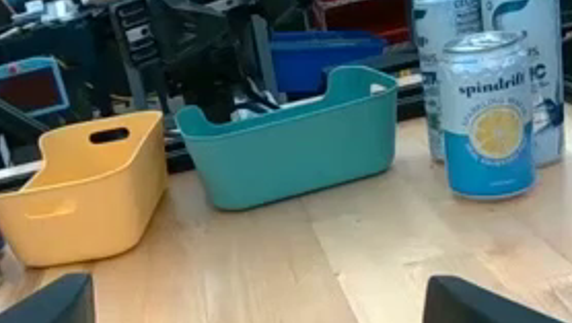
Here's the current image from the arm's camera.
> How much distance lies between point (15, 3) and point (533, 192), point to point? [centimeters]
278.3
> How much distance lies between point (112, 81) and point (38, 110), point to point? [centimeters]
43.0
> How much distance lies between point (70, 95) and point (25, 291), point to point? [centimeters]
239.1
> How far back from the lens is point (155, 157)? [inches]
25.6
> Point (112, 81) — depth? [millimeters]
3021
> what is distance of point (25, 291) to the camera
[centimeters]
53.3
